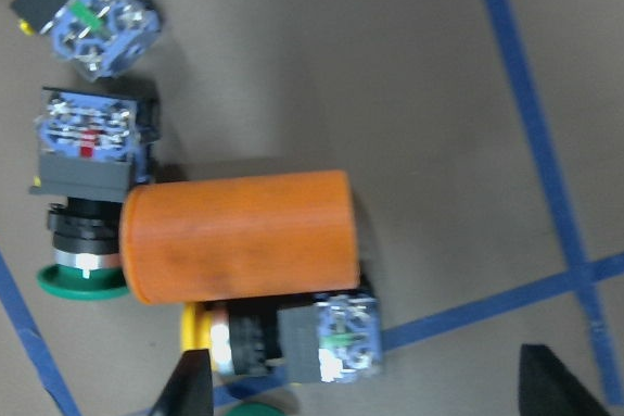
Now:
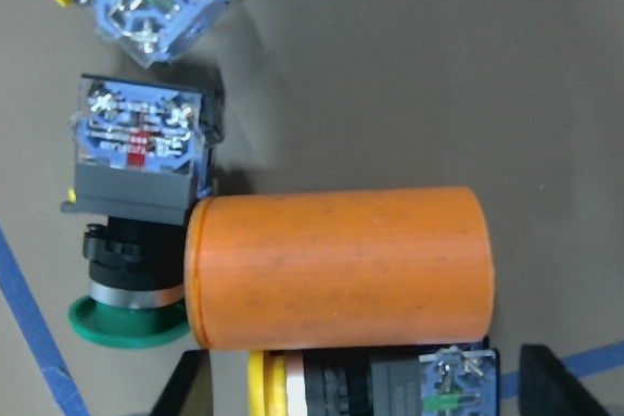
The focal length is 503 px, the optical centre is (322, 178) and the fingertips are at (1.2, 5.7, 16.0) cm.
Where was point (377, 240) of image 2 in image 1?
[266, 209]
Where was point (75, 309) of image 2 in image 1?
[42, 272]
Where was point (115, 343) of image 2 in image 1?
[74, 296]
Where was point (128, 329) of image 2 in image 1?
[84, 285]
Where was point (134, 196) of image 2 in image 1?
[85, 180]
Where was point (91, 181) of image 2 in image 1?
[52, 169]
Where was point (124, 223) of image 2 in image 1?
[79, 202]
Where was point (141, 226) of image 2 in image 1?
[92, 204]
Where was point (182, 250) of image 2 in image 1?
[119, 222]
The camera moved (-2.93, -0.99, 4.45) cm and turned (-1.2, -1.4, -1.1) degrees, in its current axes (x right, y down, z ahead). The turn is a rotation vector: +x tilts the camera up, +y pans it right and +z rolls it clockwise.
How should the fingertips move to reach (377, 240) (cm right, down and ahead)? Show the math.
Same point in image 1: (266, 209)
Lens distortion: small
With the camera's turn undone = (266, 209) rotated by (1.2, 1.4, 1.1) degrees = (278, 197)
Parallax in x = 278 - 377 = -99 px
Pixels from centre = 278 - 322 = -44 px
Depth = (focal length * move right - pixels from centre * move ahead) / parallax = (503 * (-2.93) - (-44) * 4.45) / (-99) = (-1473.79 - (-195.8)) / (-99) = -1277.99 / (-99) = 12.9 cm
Right of the camera = (x - centre x) * depth / focal length = (377 - 322) * 12.9 / 503 = 1.4 cm
Down from the camera = (y - centre y) * depth / focal length = (240 - 178) * 12.9 / 503 = 1.6 cm
From the fingertips = (right, down, depth) - fingertips = (1.4, 1.6, 12.9) - (1.2, 5.7, 16.0) = (0.2, -4.1, -3.1) cm
If I closed now, would that point be between the fingertips? no
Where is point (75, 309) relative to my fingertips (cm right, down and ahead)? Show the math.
Same point in image 1: (42, 272)
Lens distortion: small
With the camera's turn undone = (42, 272) rotated by (1.2, 1.4, 1.1) degrees = (57, 255)
Parallax in y = 255 - 309 = -54 px
Pixels from centre = 255 - 178 = 77 px
Depth = (focal length * move down - pixels from centre * move ahead) / parallax = (503 * (-0.99) - 77 * 4.45) / (-54) = (-497.97 - 342.65) / (-54) = -840.62 / (-54) = 15.6 cm
Right of the camera = (x - centre x) * depth / focal length = (75 - 322) * 15.6 / 503 = -7.7 cm
Down from the camera = (y - centre y) * depth / focal length = (309 - 178) * 15.6 / 503 = 4.1 cm
From the fingertips = (right, down, depth) - fingertips = (-7.7, 4.1, 15.6) - (1.2, 5.7, 16.0) = (-8.9, -1.6, -0.4) cm
If I closed now, would that point be between the fingertips? no
